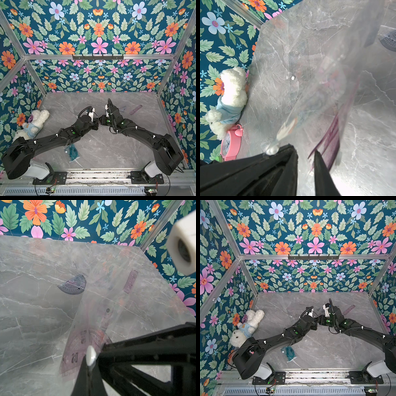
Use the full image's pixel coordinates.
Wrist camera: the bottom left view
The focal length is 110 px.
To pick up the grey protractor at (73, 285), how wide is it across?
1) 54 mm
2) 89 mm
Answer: 1)
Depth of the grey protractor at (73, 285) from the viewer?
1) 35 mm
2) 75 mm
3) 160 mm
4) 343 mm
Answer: 4)
